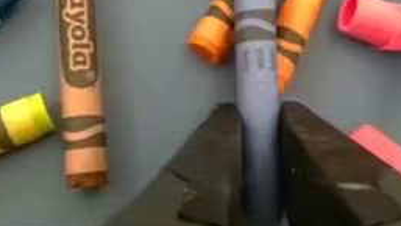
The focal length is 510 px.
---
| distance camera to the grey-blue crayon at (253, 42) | 10.2 centimeters |
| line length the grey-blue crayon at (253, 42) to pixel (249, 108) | 1.3 centimeters |
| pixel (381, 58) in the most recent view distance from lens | 12.0 centimeters |
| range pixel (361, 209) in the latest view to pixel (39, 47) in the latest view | 7.5 centimeters |
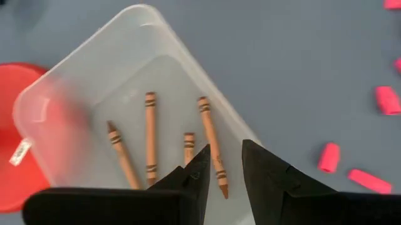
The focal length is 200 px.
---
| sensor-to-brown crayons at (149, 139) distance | 18.9 centimeters |
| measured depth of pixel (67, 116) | 18.0 centimeters |
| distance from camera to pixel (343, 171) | 17.2 centimeters |
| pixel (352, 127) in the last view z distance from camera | 17.4 centimeters |
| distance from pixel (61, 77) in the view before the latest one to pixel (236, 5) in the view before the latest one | 3.9 centimeters |
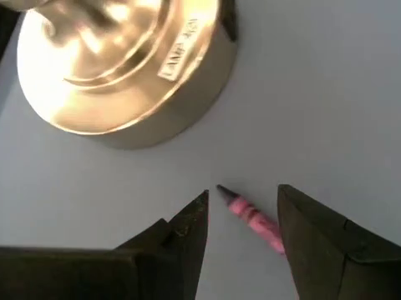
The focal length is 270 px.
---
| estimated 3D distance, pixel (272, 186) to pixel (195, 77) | 6.5 centimeters |
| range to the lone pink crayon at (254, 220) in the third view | 12.8 centimeters |
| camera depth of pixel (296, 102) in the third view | 13.6 centimeters |
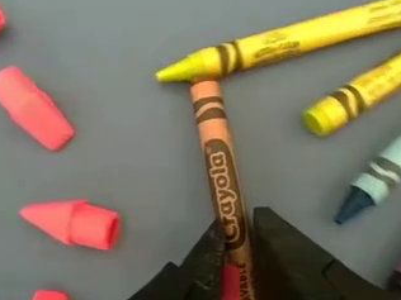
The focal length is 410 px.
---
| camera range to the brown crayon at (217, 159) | 10.9 centimeters |
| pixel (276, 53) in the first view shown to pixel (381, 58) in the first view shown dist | 3.2 centimeters |
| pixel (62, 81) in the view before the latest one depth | 14.7 centimeters |
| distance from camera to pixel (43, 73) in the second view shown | 19.9 centimeters |
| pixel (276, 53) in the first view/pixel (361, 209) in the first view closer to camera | pixel (361, 209) in the first view |
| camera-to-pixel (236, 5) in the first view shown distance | 10.5 centimeters |
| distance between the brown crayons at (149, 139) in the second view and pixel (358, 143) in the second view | 18.4 centimeters |
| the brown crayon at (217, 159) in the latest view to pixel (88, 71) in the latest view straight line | 4.8 centimeters |
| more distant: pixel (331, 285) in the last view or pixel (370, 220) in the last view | pixel (370, 220) in the last view |
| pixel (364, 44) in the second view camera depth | 18.0 centimeters |
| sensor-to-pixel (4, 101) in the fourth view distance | 11.1 centimeters |
